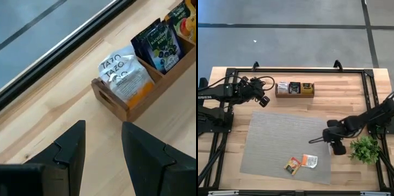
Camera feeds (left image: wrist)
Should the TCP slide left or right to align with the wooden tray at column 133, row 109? right
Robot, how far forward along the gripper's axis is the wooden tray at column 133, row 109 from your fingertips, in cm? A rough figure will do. 14
